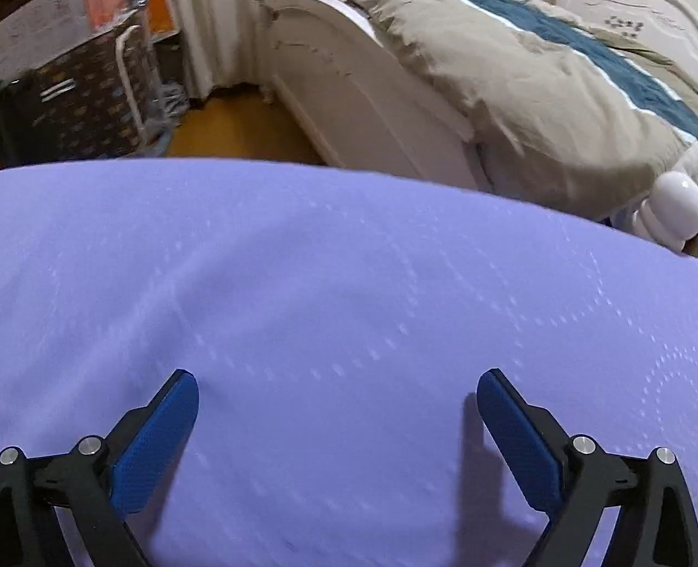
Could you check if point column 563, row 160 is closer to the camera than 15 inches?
yes
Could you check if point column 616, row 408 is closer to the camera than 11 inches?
yes
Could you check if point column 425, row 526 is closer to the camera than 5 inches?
yes
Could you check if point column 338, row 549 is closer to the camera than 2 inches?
no
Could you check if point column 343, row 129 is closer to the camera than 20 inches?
no
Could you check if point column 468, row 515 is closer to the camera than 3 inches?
no
